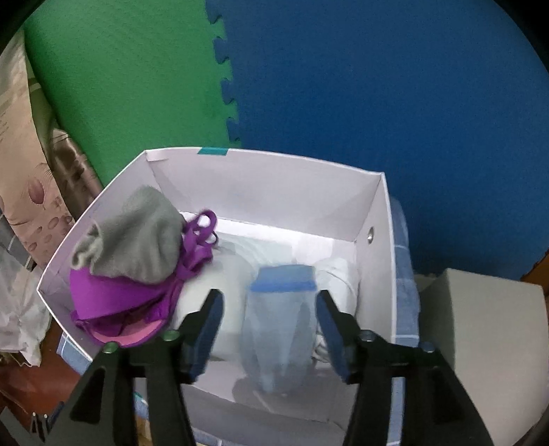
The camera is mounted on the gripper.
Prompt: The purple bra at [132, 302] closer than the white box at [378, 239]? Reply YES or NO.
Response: YES

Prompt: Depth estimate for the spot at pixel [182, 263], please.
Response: From where the picture was taken, the spot at pixel [182, 263] is about 16.4 cm away.

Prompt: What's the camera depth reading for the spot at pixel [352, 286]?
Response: Judging by eye, the spot at pixel [352, 286] is 18.4 cm from the camera.

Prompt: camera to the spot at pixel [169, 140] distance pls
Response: From where the picture was taken, the spot at pixel [169, 140] is about 40.1 cm away.

